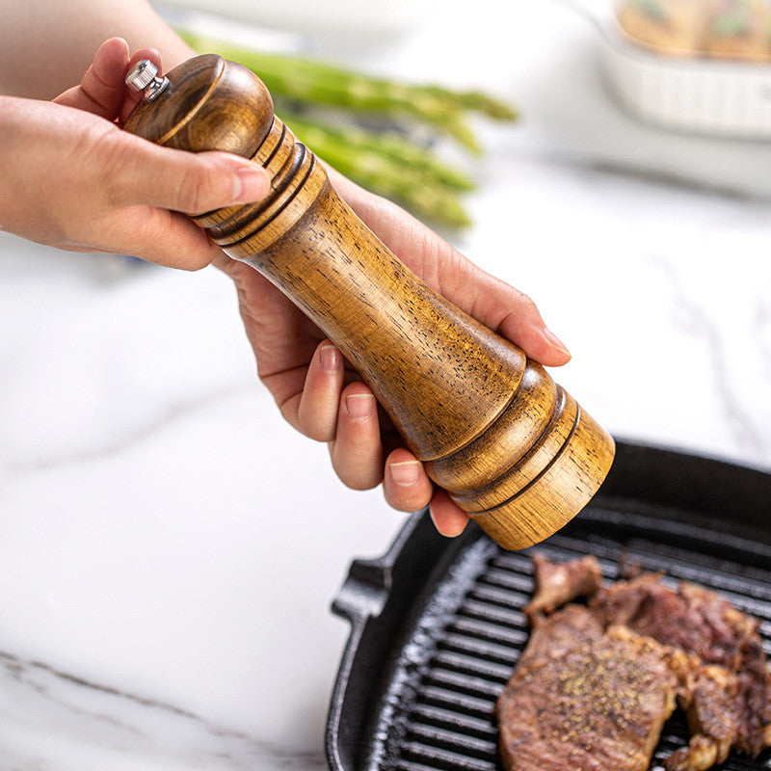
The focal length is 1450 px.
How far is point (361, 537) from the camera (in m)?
0.58
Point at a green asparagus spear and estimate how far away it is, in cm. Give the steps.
Pixel: (359, 91)
Endpoints: (177, 30), (510, 117)
Apparent size = sqrt((510 - 177)**2 + (117 - 30)**2) = 344 px
True size ~ 18.9 cm
Distance from the camera = focal length * true size / apparent size = 1450 * 18.9 / 344 = 79.7 cm
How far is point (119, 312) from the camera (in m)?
0.68
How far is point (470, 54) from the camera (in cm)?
89.7
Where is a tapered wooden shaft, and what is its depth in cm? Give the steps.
Pixel: (388, 321)
Endpoints: (169, 74), (573, 514)
Apparent size = sqrt((573 - 169)**2 + (514 - 74)**2) = 597 px
True size ~ 18.0 cm
Distance from the camera = focal length * true size / apparent size = 1450 * 18.0 / 597 = 43.7 cm
